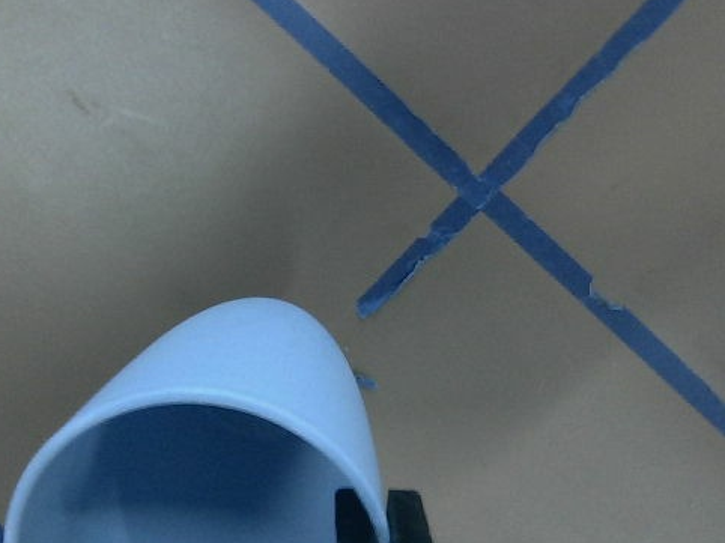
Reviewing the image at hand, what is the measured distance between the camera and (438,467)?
0.916 feet

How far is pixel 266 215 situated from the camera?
0.257 meters

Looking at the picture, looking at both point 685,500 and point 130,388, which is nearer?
point 130,388

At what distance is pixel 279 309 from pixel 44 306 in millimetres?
101

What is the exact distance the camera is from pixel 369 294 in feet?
0.865

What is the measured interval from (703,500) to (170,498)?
21.2 cm

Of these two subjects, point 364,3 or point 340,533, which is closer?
point 340,533

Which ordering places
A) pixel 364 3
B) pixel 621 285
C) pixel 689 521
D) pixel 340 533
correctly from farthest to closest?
1. pixel 689 521
2. pixel 621 285
3. pixel 364 3
4. pixel 340 533

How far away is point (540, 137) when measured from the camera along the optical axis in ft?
0.831

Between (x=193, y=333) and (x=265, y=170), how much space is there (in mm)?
89

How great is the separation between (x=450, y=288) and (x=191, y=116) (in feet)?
0.373

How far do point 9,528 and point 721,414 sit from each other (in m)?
0.252

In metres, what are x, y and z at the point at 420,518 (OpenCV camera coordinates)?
(0.012, 0.051, 0.144)

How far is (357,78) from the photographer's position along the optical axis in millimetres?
247

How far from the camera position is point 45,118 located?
0.812 feet

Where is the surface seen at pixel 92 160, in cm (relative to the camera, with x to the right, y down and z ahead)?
(-9.9, -4.1, 25.1)

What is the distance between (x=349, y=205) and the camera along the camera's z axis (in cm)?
25.7

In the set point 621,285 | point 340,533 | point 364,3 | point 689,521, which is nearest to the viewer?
point 340,533

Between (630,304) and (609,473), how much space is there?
0.069 metres

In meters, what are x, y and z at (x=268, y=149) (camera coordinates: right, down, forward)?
(-0.034, -0.044, 0.252)

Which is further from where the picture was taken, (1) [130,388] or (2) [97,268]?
(2) [97,268]

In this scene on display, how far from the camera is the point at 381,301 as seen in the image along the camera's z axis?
0.264 meters

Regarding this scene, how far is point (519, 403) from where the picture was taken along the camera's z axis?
274 mm
